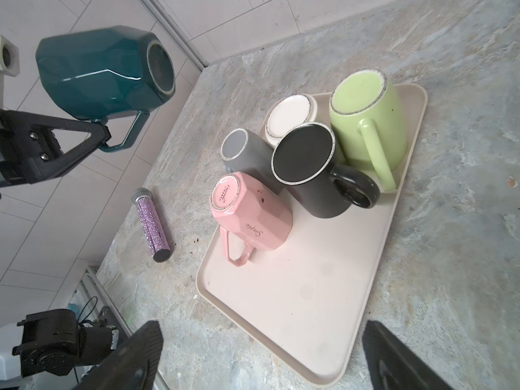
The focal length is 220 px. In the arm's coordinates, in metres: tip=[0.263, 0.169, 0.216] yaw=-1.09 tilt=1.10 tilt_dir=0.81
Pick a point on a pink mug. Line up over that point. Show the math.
Pink mug: at (250, 212)
Going straight down, the gripper lands at: (357, 342)
Error right in the image ~ -0.080 m
Error up in the image ~ 0.131 m
Image right, in the arm's axes = (cos(yaw), sin(yaw)) = (cos(-1.09), sin(-1.09)) = (0.462, -0.887)
Image up, in the arm's axes = (-sin(yaw), cos(yaw)) = (0.887, 0.462)
Move = error right * image right + error up * image up = -0.080 * (0.462, -0.887) + 0.131 * (0.887, 0.462) = (0.079, 0.131) m
Goal = tip + move = (0.263, 0.169) + (0.079, 0.131) = (0.342, 0.300) m
Length of the move = sqrt(0.079**2 + 0.131**2) = 0.153 m
Already lined up (within 0.02 m)? 0.153 >= 0.02, so no
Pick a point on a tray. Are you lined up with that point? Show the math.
Tray: at (295, 298)
Going straight down, the gripper lands at: (357, 342)
Error right in the image ~ -0.069 m
Error up in the image ~ 0.048 m
Image right, in the arm's axes = (cos(yaw), sin(yaw)) = (cos(-1.09), sin(-1.09)) = (0.462, -0.887)
Image up, in the arm's axes = (-sin(yaw), cos(yaw)) = (0.887, 0.462)
Move = error right * image right + error up * image up = -0.069 * (0.462, -0.887) + 0.048 * (0.887, 0.462) = (0.011, 0.083) m
Goal = tip + move = (0.263, 0.169) + (0.011, 0.083) = (0.274, 0.252) m
Length of the move = sqrt(0.011**2 + 0.083**2) = 0.084 m
Lined up (within 0.02 m)? 0.084 >= 0.02, so no
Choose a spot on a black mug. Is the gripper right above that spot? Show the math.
Black mug: at (325, 185)
Going straight down, the gripper lands at: (357, 342)
Error right in the image ~ 0.013 m (measured in the arm's xy plane; from this camera angle, the point appears left of the landing spot)
Error up in the image ~ 0.142 m
Image right, in the arm's axes = (cos(yaw), sin(yaw)) = (cos(-1.09), sin(-1.09)) = (0.462, -0.887)
Image up, in the arm's axes = (-sin(yaw), cos(yaw)) = (0.887, 0.462)
Move = error right * image right + error up * image up = 0.013 * (0.462, -0.887) + 0.142 * (0.887, 0.462) = (0.132, 0.054) m
Goal = tip + move = (0.263, 0.169) + (0.132, 0.054) = (0.395, 0.223) m
Length of the move = sqrt(0.132**2 + 0.054**2) = 0.143 m
Lined up (within 0.02 m)? 0.143 >= 0.02, so no
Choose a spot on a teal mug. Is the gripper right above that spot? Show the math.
Teal mug: at (107, 73)
Going straight down, the gripper lands at: (357, 342)
Error right in the image ~ -0.131 m
Error up in the image ~ 0.209 m
Image right, in the arm's axes = (cos(yaw), sin(yaw)) = (cos(-1.09), sin(-1.09)) = (0.462, -0.887)
Image up, in the arm's axes = (-sin(yaw), cos(yaw)) = (0.887, 0.462)
Move = error right * image right + error up * image up = -0.131 * (0.462, -0.887) + 0.209 * (0.887, 0.462) = (0.125, 0.213) m
Goal = tip + move = (0.263, 0.169) + (0.125, 0.213) = (0.388, 0.382) m
Length of the move = sqrt(0.125**2 + 0.213**2) = 0.247 m
Lined up (within 0.02 m)? 0.247 >= 0.02, so no
